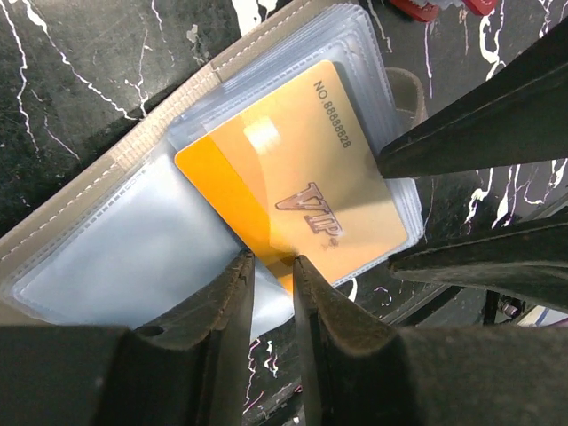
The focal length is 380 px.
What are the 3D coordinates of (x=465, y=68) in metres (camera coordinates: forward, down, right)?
(0.197, -0.074, 0.093)

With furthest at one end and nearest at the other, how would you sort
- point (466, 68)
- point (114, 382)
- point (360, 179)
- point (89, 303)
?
point (466, 68), point (360, 179), point (89, 303), point (114, 382)

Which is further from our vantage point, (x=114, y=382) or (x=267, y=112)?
(x=267, y=112)

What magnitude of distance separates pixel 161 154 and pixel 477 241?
0.294 ft

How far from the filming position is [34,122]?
0.335ft

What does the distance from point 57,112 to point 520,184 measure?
11.62 inches

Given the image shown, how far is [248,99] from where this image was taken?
0.361ft

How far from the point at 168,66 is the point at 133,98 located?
1.4cm

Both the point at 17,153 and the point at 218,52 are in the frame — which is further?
the point at 218,52

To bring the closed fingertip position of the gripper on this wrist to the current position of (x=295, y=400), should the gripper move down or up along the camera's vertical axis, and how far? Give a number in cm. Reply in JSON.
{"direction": "down", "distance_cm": 9.6}

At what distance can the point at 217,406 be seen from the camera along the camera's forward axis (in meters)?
0.07

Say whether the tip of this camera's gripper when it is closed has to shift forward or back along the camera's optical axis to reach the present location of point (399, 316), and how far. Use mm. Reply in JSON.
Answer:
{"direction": "forward", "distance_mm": 109}

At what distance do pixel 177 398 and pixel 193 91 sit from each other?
9.2 cm

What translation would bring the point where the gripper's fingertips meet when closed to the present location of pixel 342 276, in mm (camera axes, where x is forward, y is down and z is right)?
(11, 7, 29)

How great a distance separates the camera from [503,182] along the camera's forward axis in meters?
0.27

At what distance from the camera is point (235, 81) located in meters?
0.12

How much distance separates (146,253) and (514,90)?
0.366 feet

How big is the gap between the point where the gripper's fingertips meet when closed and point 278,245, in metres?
0.01

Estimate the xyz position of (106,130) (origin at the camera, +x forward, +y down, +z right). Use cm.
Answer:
(11.3, -2.5, -5.3)

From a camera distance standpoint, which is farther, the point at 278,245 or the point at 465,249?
the point at 278,245

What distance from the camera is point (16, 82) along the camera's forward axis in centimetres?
9.7

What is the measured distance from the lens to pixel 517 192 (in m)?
0.28

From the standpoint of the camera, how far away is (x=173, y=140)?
111 millimetres

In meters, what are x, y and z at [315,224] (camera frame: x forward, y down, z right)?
(0.142, 0.004, 0.012)

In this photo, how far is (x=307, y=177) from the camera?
130 mm

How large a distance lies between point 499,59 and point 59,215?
226 mm

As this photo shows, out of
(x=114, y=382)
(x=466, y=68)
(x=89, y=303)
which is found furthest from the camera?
(x=466, y=68)
